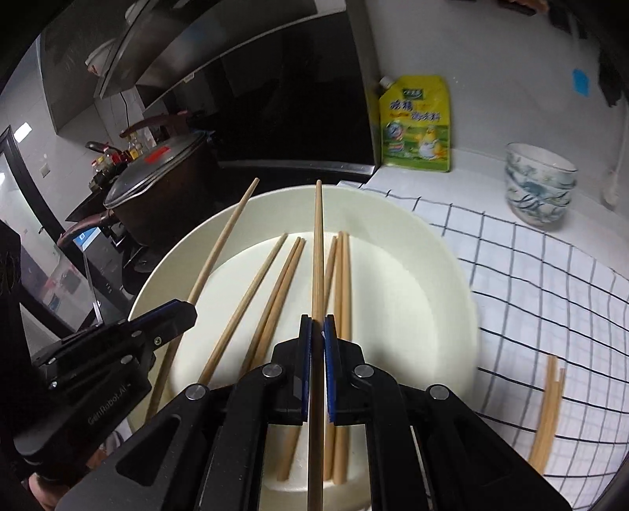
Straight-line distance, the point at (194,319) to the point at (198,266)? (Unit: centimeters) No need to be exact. 14
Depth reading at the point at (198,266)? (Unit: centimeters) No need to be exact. 26
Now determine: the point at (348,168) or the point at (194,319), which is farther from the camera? point at (348,168)
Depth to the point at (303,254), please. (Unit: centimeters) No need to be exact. 27
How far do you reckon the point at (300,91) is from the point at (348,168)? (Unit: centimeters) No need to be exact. 18
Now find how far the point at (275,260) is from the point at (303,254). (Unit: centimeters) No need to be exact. 3
